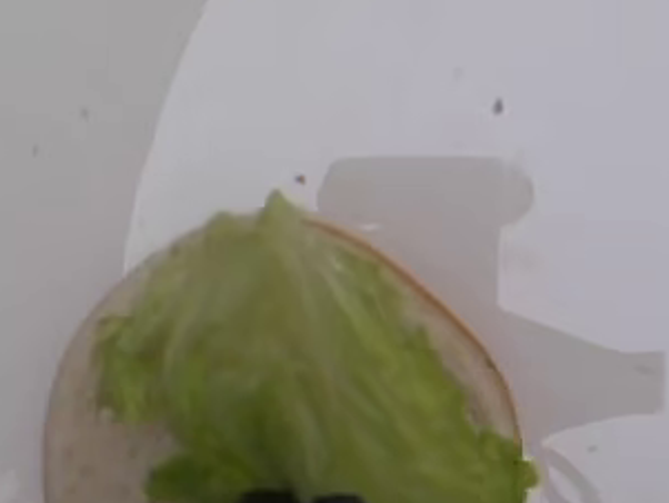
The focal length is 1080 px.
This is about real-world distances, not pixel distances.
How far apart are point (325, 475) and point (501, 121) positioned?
9.9cm

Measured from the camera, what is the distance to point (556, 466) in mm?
212

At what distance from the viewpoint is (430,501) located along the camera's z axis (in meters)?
0.135

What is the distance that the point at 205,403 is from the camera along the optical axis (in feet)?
0.459

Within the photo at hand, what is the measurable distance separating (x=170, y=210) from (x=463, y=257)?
0.059 m

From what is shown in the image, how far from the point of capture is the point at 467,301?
211 millimetres

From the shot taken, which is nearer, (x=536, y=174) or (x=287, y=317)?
(x=287, y=317)

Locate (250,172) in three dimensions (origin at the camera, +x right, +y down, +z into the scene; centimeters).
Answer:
(-1.7, -1.6, 21.4)

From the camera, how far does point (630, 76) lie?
0.678ft

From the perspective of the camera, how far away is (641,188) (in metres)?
0.207

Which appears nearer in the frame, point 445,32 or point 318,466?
point 318,466

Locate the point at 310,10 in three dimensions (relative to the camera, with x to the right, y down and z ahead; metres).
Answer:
(-0.005, -0.047, 0.211)

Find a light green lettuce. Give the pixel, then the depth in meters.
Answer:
[303,381], 0.133 meters

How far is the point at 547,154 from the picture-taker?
0.209m

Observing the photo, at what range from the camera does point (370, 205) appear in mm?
212

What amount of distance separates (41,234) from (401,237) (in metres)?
0.073
